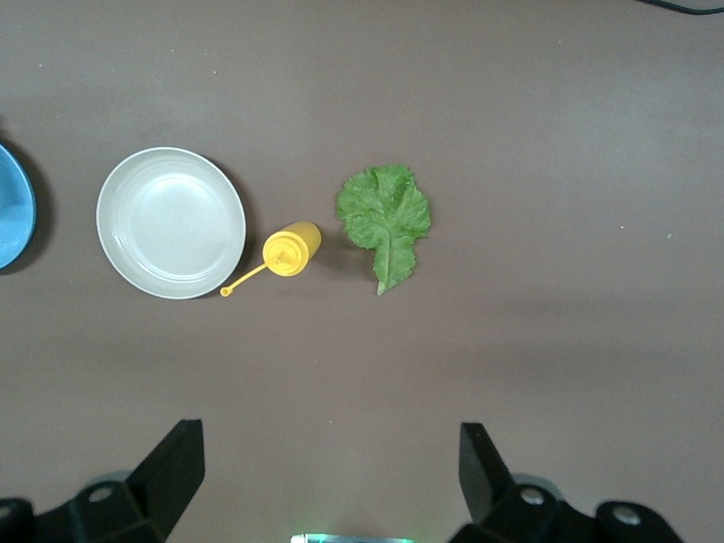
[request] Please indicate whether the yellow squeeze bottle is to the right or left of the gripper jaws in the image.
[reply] left
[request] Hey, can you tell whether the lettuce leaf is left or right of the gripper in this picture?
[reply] right
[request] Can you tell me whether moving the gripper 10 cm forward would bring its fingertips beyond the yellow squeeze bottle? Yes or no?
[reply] No.
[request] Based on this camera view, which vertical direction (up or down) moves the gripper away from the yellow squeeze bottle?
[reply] down
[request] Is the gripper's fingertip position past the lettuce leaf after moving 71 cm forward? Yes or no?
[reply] Yes.
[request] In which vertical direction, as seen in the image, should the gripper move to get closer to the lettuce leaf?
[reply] up
